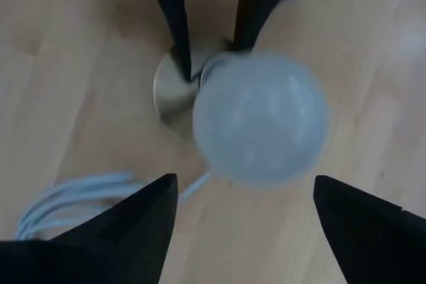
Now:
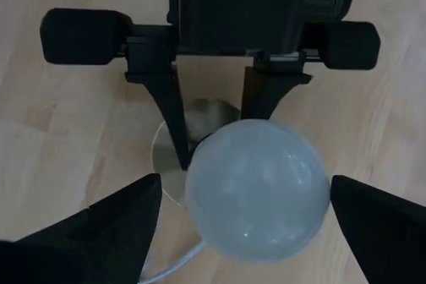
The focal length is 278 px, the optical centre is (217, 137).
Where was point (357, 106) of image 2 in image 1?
[347, 59]
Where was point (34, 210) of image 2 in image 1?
[20, 139]
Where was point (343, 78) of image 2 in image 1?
[336, 30]
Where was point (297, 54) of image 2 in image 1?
out of view
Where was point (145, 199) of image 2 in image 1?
on the gripper
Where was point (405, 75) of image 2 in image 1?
[393, 33]
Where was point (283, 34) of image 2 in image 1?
moved
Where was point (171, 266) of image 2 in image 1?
hidden
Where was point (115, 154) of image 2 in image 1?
[107, 87]
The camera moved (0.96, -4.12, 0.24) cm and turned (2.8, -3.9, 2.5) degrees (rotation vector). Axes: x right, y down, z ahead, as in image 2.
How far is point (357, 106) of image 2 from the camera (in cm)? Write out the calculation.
Same point in image 1: (347, 59)
Lens distortion: small
With the camera's turn undone = (347, 59) rotated by (-2.8, 3.9, -2.5) degrees = (366, 65)
Disparity in y = 65 - 106 = -41 px
Pixels from centre = 65 - 137 = -72 px
Depth = (focal length × move down - pixels from centre × move ahead) / disparity = (278 × (-4.12) - (-72) × 0.24) / (-41) = (-1145.36 - (-17.28)) / (-41) = -1128.08 / (-41) = 27.5 cm
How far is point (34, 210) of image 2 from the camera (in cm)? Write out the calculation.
Same point in image 1: (20, 139)
Lens distortion: small
With the camera's turn undone = (20, 139) rotated by (-2.8, 3.9, -2.5) degrees = (47, 160)
Disparity in y = 160 - 210 = -50 px
Pixels from centre = 160 - 137 = 23 px
Depth = (focal length × move down - pixels from centre × move ahead) / disparity = (278 × (-4.12) - 23 × 0.24) / (-50) = (-1145.36 - 5.52) / (-50) = -1150.88 / (-50) = 23.0 cm
